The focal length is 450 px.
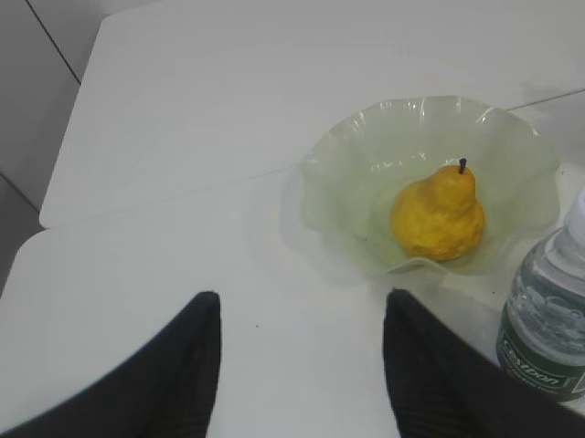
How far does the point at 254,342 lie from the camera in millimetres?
373

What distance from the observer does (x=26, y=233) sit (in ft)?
3.99

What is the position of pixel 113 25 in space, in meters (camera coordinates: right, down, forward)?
(-0.352, -0.353, 0.891)

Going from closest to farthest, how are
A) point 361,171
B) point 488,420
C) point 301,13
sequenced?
1. point 488,420
2. point 361,171
3. point 301,13

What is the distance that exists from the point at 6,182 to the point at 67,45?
1.406 feet

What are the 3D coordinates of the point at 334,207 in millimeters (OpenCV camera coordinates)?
(38, 3, 422)

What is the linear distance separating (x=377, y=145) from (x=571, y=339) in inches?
11.00

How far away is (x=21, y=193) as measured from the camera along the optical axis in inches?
47.28

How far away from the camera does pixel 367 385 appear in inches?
13.02

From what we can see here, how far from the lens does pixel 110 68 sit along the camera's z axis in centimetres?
76.7

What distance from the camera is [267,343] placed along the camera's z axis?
14.55 inches

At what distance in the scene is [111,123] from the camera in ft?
2.14

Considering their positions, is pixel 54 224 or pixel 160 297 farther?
pixel 54 224

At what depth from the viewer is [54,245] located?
0.50m

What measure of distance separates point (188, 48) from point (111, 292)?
1.552 feet

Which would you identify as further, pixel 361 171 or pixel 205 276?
pixel 361 171

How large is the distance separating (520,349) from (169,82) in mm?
607

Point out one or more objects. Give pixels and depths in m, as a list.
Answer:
- plate (338, 174): 0.448 m
- pear (438, 214): 0.346 m
